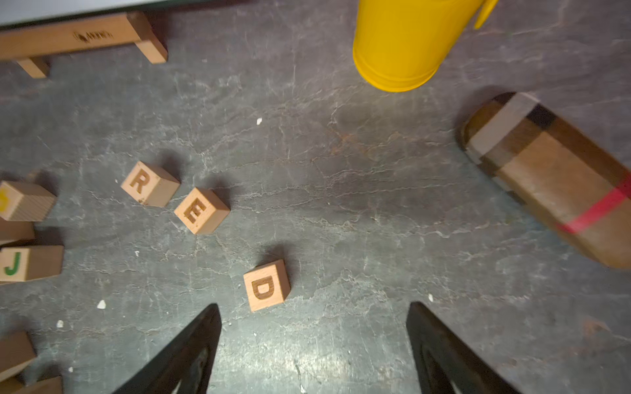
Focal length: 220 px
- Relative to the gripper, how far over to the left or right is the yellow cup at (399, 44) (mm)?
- right: 68 millimeters
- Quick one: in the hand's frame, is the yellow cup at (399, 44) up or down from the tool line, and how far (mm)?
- up: 107 millimeters
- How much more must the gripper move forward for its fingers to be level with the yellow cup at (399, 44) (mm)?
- around 144 millimeters
